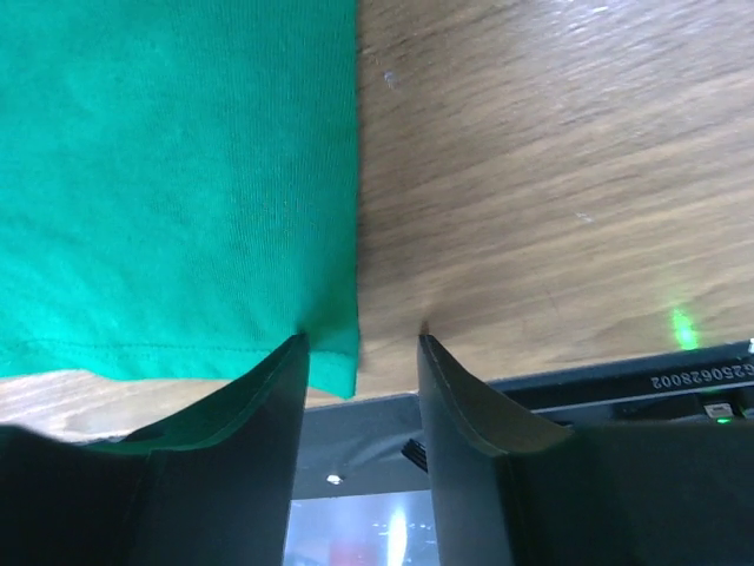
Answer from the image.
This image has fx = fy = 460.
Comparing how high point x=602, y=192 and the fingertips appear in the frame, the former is higher.
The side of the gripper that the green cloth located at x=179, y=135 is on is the left.
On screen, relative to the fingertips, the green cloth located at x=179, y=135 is higher.
